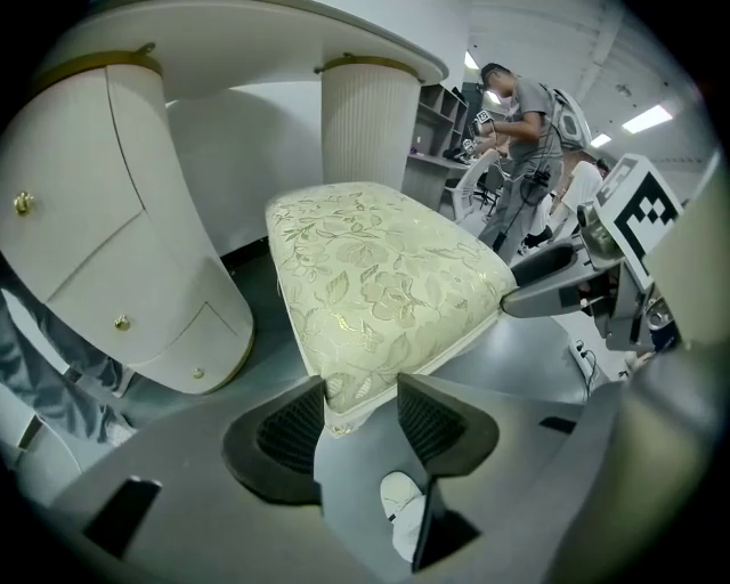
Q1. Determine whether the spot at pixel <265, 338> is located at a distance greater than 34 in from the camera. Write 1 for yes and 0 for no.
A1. 0

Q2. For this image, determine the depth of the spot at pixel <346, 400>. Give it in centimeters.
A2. 10.7

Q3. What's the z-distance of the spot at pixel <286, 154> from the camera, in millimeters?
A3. 610

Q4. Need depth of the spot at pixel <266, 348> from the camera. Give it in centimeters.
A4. 52.7

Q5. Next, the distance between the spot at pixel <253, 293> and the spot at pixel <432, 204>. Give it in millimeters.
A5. 1201

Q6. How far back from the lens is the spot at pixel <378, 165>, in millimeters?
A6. 437

